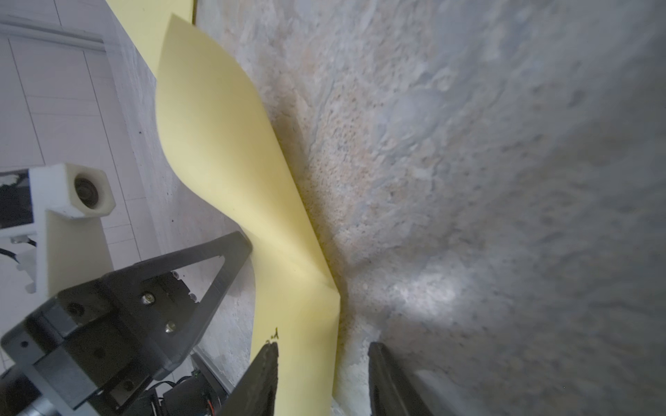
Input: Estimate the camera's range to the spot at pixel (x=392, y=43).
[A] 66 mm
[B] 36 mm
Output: [A] 66 mm
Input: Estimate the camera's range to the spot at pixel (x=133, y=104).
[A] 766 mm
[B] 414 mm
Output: [B] 414 mm
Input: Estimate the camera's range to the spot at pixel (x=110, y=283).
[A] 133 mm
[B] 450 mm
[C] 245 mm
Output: [A] 133 mm
